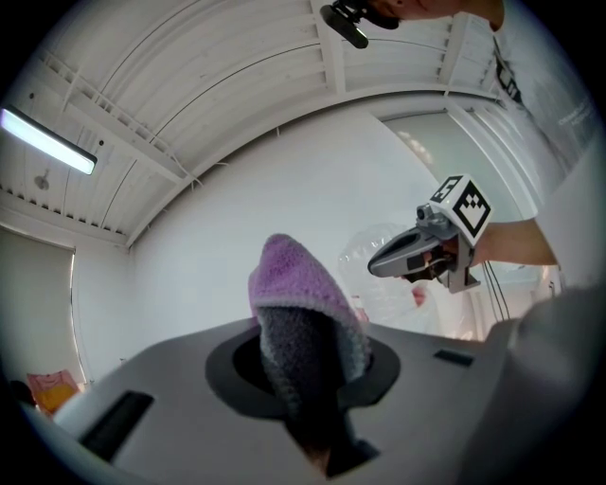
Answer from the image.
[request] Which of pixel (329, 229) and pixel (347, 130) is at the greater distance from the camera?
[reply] Pixel (347, 130) is further.
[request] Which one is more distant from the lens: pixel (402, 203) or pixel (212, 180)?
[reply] Pixel (212, 180), by depth.
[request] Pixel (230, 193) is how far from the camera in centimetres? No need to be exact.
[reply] Its depth is about 123 centimeters.
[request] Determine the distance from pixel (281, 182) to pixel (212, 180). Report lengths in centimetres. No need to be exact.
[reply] I get 87 centimeters.
